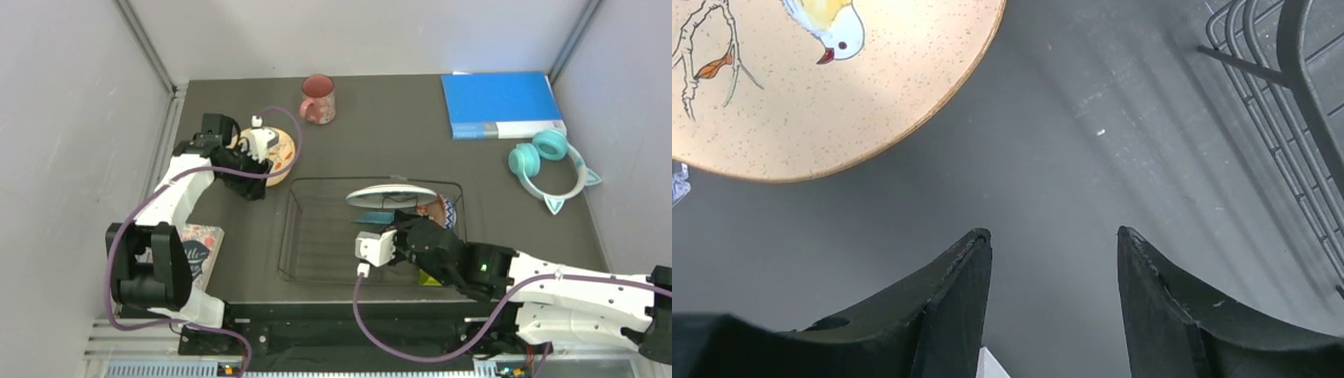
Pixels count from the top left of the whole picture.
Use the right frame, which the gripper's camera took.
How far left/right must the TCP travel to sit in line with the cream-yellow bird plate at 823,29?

Left by 0.100m.

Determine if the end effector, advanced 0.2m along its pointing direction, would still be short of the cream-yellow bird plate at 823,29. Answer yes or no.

No.

